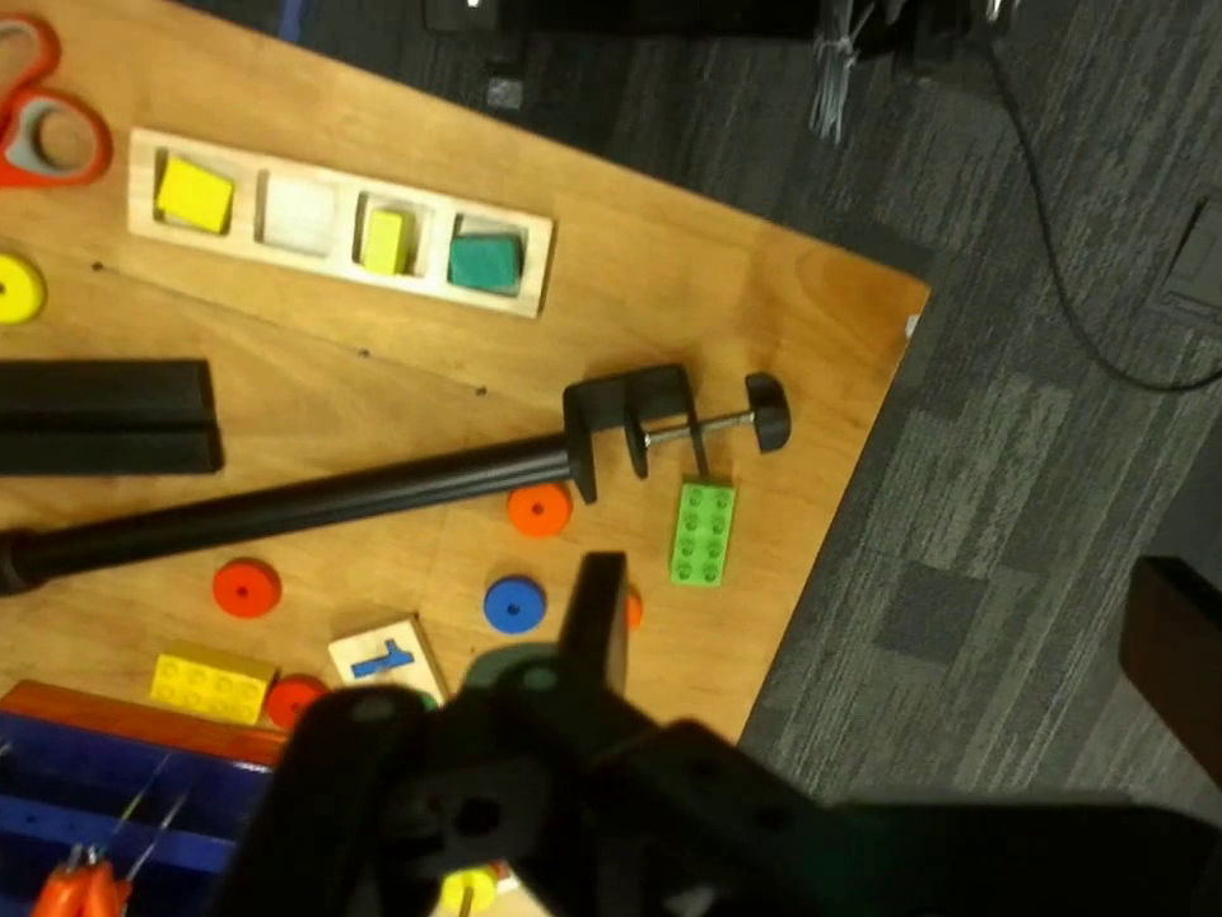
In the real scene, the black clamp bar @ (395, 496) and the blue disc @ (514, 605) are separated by 10.9 centimeters, point to point.
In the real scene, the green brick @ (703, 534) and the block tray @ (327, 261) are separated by 25.9 centimeters, point to point.
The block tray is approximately 5.4 centimeters in width.
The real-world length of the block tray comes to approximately 21.2 centimeters.
